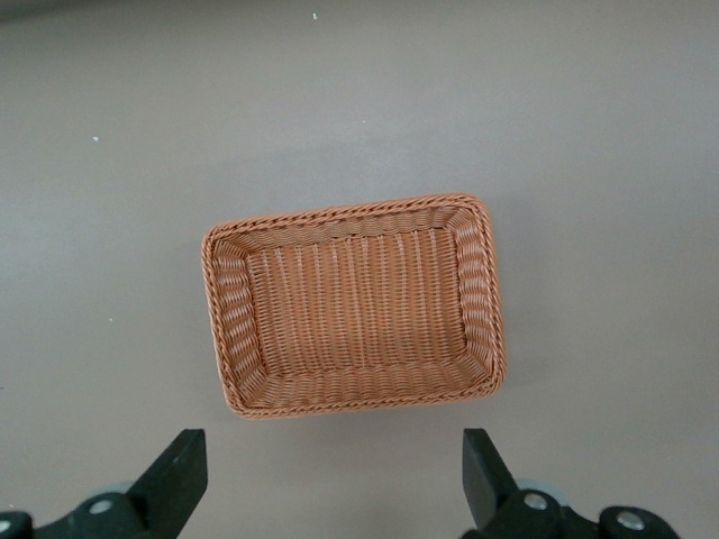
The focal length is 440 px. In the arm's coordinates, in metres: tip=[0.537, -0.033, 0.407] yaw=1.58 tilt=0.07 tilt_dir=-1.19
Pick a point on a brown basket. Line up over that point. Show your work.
Brown basket: at (225, 326)
Going straight down, the gripper lands at: (375, 286)
Gap right in the image ≈ -0.182 m
Gap up in the image ≈ -0.039 m
Image right, in the arm's axes = (cos(yaw), sin(yaw)) = (cos(1.58), sin(1.58)) = (-0.009, 1.000)
Image up, in the arm's axes = (-sin(yaw), cos(yaw)) = (-1.000, -0.009)
Move = gap right × image right + gap up × image up = -0.182 × (-0.009, 1.000) + (-0.039) × (-1.000, -0.009) = (0.041, -0.182) m
Goal = tip + move = (0.537, -0.033) + (0.041, -0.182) = (0.578, -0.215) m
Distance to move = √(0.041² + (-0.182)²) = 0.187 m
Already lined up (within 0.02 m)? 0.187 ≥ 0.02, so no
